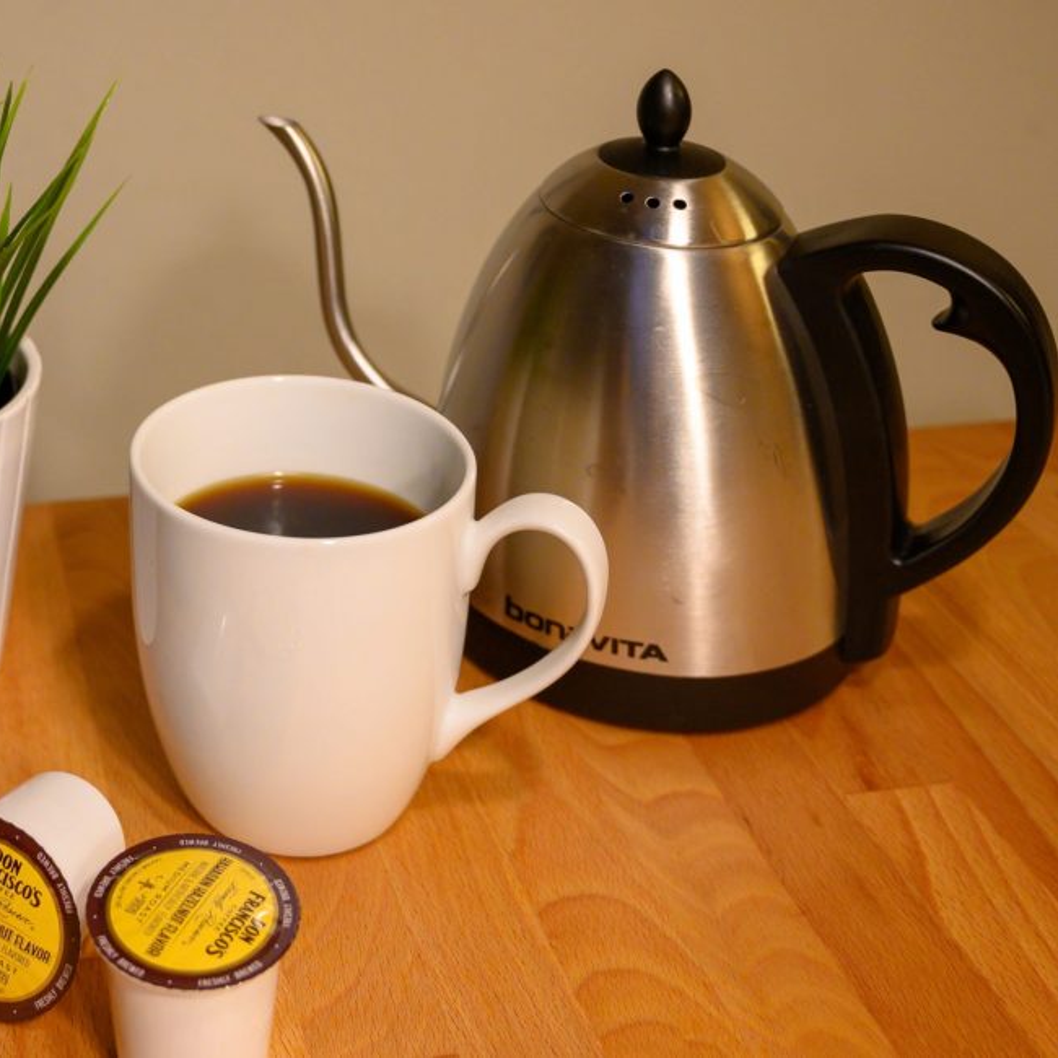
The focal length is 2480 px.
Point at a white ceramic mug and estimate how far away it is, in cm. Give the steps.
Location: (321, 616)
Edges: (310, 852), (332, 381)
Size in pixels = sqrt((332 - 310)^2 + (852 - 381)^2) = 472 px
Physical size: about 12.8 cm
Depth = focal length * physical size / size in pixels = 2480 * 12.8 / 472 = 67.3 cm
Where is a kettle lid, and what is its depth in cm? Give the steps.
Location: (663, 183)
Edges: (559, 168), (782, 207)
Size in pixels = sqrt((782 - 559)^2 + (207 - 168)^2) = 226 px
Physical size: about 6.4 cm
Depth = focal length * physical size / size in pixels = 2480 * 6.4 / 226 = 70.2 cm
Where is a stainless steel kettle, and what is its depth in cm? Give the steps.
Location: (708, 422)
Edges: (262, 121), (892, 611)
Size in pixels = sqrt((892 - 262)^2 + (611 - 121)^2) = 798 px
Physical size: about 22.8 cm
Depth = focal length * physical size / size in pixels = 2480 * 22.8 / 798 = 70.9 cm
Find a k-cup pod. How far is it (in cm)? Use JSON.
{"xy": [8, 896], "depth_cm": 64.3}
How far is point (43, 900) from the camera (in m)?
0.640
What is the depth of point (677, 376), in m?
0.700
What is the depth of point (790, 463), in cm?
70.6
